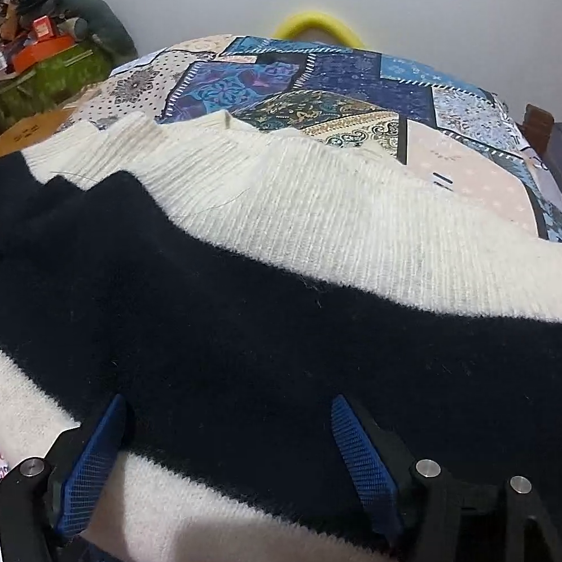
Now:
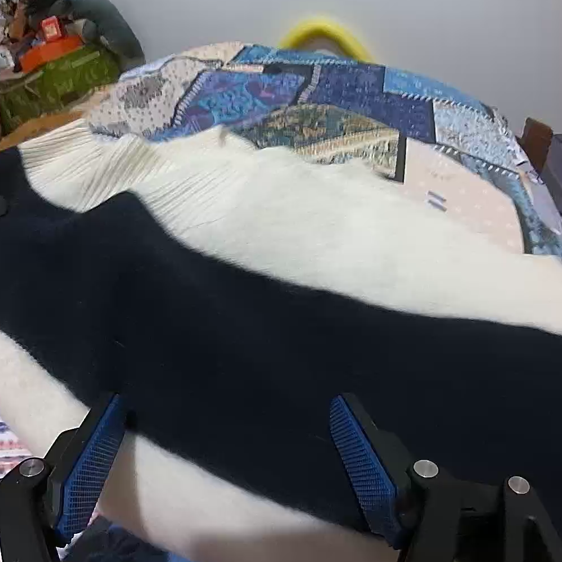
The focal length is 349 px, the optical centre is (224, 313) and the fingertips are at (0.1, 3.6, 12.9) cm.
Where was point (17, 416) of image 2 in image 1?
out of view
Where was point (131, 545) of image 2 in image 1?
out of view
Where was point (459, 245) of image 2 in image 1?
[488, 232]
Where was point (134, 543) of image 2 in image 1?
out of view
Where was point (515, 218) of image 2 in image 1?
[527, 201]
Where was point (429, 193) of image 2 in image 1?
[434, 174]
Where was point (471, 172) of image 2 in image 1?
[476, 154]
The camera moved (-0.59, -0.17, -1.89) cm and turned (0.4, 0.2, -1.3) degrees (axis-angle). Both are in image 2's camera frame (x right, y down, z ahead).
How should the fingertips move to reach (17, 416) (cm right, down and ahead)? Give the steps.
In image 1: out of view, so can't triangulate
Estimated depth ≈ 12.1 cm
Right of the camera ≈ -8.6 cm
Down from the camera ≈ 4.3 cm
From the fingertips = (right, down, depth) - fingertips = (-8.6, 4.3, 12.1) - (0.1, 3.6, 12.9) = (-8.7, 0.7, -0.8) cm
Between the fingers? no
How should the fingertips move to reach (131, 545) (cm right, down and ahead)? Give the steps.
In image 1: out of view, so can't triangulate
Estimated depth ≈ 11.0 cm
Right of the camera ≈ -3.6 cm
Down from the camera ≈ 9.0 cm
From the fingertips = (right, down, depth) - fingertips = (-3.6, 9.0, 11.0) - (0.1, 3.6, 12.9) = (-3.7, 5.4, -1.9) cm
Between the fingers? no
